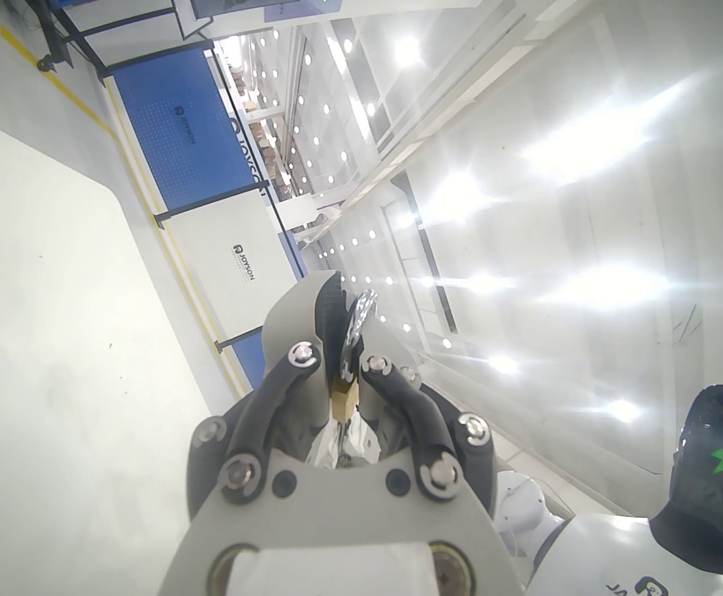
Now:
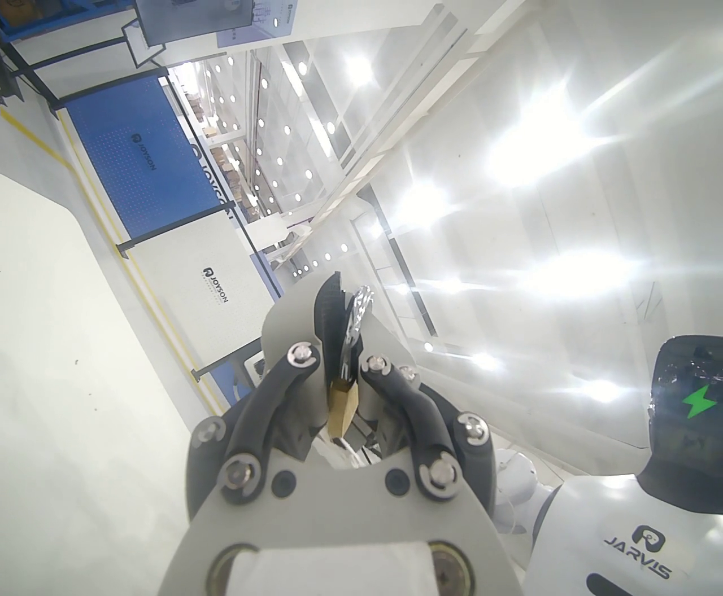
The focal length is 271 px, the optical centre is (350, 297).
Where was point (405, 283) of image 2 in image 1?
[430, 275]
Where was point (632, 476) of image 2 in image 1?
[645, 520]
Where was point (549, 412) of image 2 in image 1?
[564, 425]
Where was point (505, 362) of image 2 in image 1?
[524, 368]
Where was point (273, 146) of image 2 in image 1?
[311, 125]
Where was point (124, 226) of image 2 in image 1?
[162, 197]
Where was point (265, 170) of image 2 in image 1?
[301, 149]
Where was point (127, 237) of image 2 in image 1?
[165, 208]
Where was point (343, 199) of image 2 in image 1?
[376, 185]
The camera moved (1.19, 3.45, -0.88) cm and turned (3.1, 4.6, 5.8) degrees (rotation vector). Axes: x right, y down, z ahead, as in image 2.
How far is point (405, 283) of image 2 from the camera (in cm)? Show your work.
Match in image 1: (430, 275)
Lens distortion: small
Corrected for the turn = (430, 275) rotated by (-3.1, -4.6, -5.8) degrees = (405, 283)
Disparity in x = 405 − 405 = 0 px, too small to triangulate
Estimated depth ≈ 612.3 cm
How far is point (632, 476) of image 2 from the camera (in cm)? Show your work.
Match in image 1: (645, 520)
Lens distortion: too large to triangulate
Estimated depth ≈ 38.4 cm
